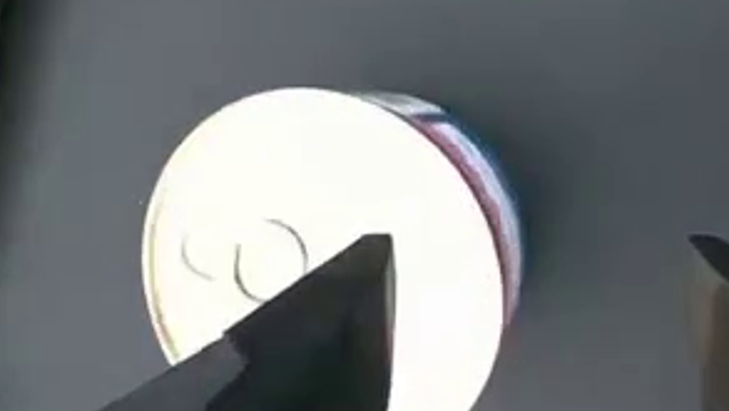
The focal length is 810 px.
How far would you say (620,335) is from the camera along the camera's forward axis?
0.632 feet

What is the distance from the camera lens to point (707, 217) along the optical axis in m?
0.18

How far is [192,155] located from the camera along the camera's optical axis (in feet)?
0.57

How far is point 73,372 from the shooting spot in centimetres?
25.9

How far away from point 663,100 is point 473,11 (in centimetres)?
5.0

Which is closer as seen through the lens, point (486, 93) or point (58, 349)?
point (486, 93)

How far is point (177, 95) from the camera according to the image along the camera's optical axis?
0.23 m

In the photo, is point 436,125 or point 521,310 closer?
point 436,125

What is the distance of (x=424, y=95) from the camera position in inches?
7.91

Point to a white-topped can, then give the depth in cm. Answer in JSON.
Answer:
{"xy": [262, 222], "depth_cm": 17.2}

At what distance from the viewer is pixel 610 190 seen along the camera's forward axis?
187mm

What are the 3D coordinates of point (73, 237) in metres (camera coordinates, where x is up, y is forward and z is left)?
(-0.009, 0.250, 0.084)

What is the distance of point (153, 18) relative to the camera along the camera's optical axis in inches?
8.93

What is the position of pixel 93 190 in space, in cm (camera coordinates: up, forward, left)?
(0.5, 24.5, 7.7)

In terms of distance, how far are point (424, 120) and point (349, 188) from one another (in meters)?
0.02

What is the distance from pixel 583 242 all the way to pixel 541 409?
0.04m

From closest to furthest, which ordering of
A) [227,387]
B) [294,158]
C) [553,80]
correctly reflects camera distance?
1. [227,387]
2. [294,158]
3. [553,80]

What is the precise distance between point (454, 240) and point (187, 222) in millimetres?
58
